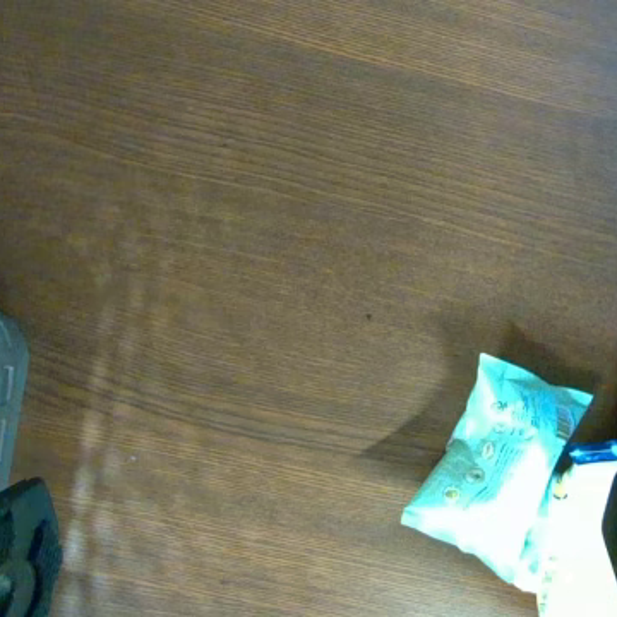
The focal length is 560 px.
[INFO] the pale green plastic packet side relative to gripper (left/right): right
[INFO] jaw tips to the pale green plastic packet forward along the tool axis: 0.177 m
